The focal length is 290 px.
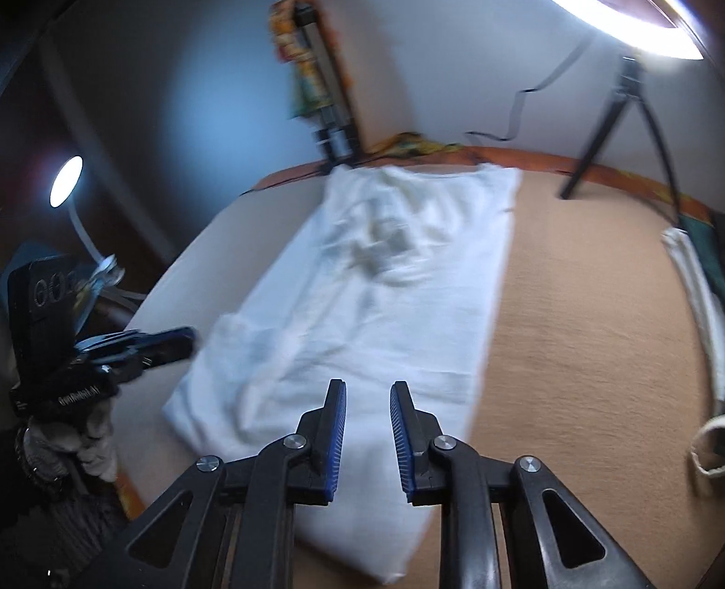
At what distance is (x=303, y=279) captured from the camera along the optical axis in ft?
0.920

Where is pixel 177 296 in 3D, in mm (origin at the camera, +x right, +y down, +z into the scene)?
(-292, -1, 384)

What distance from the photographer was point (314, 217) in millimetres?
359

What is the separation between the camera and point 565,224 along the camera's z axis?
0.764 feet

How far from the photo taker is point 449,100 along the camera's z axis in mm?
352

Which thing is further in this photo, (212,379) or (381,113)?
(381,113)

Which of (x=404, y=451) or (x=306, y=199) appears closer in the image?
(x=404, y=451)

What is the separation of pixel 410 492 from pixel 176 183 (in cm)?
120.9

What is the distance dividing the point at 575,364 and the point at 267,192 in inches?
21.98

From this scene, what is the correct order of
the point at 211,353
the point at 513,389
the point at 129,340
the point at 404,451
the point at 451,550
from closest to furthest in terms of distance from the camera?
the point at 451,550 < the point at 404,451 < the point at 513,389 < the point at 129,340 < the point at 211,353

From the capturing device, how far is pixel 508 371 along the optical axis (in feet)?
0.519

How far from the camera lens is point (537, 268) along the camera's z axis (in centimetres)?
21.1

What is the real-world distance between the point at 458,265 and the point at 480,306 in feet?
0.156

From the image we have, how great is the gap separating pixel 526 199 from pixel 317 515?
1.151 ft

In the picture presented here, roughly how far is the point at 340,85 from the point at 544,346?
0.439 metres

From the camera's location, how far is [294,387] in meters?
0.187

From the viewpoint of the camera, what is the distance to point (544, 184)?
0.282 m

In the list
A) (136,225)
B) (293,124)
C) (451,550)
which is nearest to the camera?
(451,550)

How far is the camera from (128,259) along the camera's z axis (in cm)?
121.2

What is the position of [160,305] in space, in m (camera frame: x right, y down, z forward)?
(-0.338, 0.013, 0.392)

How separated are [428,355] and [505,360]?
5.2 centimetres

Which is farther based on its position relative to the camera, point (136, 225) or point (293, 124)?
point (136, 225)

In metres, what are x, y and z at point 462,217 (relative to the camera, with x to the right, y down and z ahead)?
(0.100, -0.079, 0.269)
